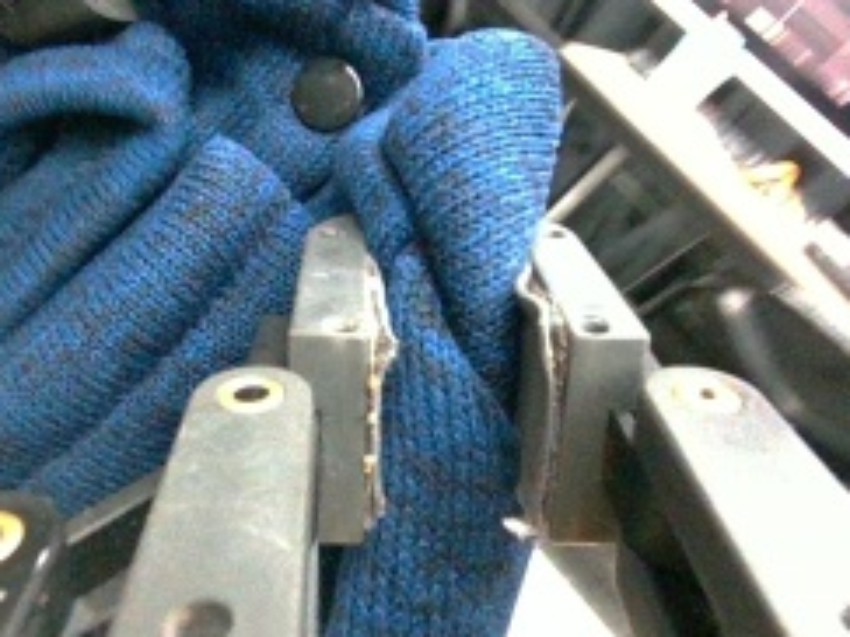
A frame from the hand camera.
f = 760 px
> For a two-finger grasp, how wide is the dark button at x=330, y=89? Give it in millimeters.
11 mm
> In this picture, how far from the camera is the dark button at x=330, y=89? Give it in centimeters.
11.9 cm
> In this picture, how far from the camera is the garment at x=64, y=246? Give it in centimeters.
11.9 cm
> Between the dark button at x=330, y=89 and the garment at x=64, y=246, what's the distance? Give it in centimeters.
4.8 cm
